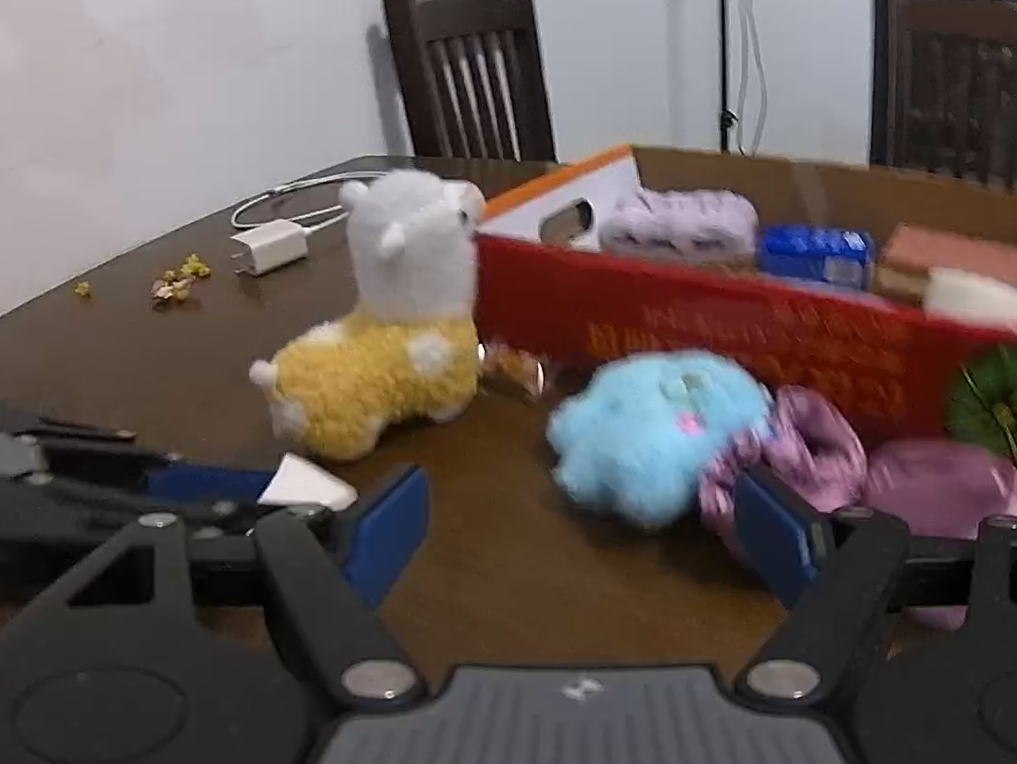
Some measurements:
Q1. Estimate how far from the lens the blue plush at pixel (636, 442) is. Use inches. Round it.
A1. about 10 inches

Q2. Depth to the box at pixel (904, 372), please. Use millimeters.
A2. about 262 millimeters

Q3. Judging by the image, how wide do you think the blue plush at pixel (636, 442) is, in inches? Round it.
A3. about 3 inches

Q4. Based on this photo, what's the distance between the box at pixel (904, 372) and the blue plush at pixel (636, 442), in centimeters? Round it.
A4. about 12 centimeters

